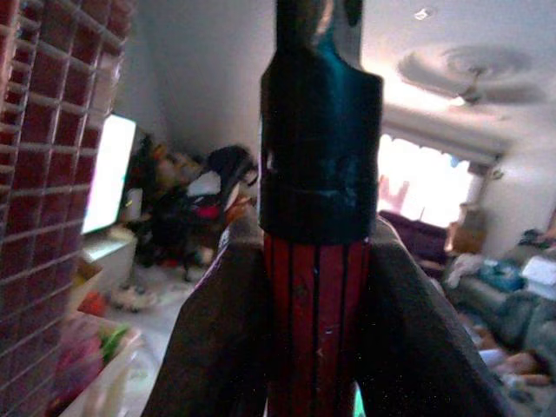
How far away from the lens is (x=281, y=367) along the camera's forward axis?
0.065 metres

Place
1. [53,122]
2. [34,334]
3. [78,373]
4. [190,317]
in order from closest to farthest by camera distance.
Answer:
[190,317]
[53,122]
[34,334]
[78,373]

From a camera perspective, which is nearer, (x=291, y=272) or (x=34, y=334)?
(x=291, y=272)

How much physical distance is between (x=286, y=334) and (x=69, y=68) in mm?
417

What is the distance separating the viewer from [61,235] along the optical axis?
0.455 m

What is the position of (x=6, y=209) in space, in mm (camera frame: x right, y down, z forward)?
(-268, 2, 344)

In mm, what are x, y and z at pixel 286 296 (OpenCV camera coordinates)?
(1, 16, 65)

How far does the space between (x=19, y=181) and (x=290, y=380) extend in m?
0.390

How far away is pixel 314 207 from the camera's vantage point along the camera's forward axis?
0.203ft

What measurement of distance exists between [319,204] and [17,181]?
1.285 feet

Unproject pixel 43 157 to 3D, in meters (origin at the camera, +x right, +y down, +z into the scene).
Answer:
(-0.254, -0.053, 0.376)

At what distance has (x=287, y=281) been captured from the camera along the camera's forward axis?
0.064m

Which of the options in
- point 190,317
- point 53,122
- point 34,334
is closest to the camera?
point 190,317

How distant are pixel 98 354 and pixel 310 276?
3.124 ft

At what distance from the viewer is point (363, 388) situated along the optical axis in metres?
0.070

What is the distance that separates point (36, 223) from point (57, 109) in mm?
130

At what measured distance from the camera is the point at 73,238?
1.598 feet

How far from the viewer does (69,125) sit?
40.2 centimetres

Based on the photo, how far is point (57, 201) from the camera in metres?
0.427

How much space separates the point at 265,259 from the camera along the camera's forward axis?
6.8 cm

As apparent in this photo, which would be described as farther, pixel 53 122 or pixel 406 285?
pixel 53 122

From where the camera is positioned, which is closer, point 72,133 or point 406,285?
point 406,285
